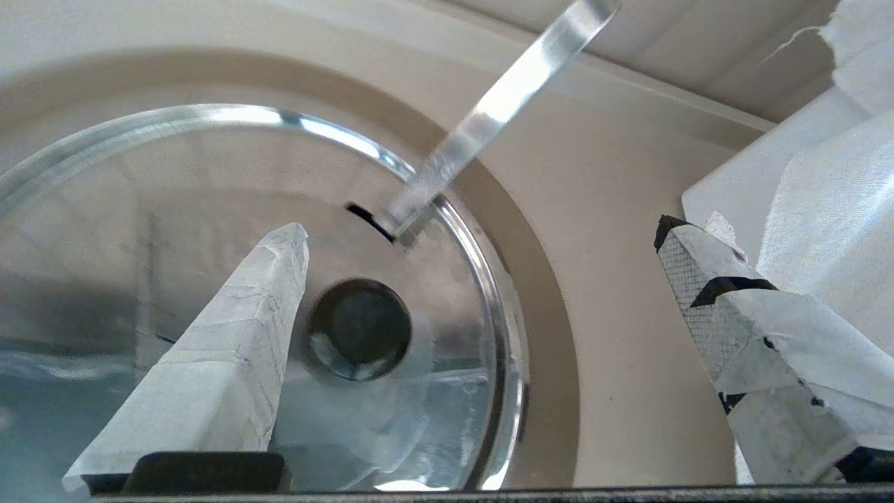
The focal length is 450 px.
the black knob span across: 5 cm
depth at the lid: 20 cm
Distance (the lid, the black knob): 11 cm
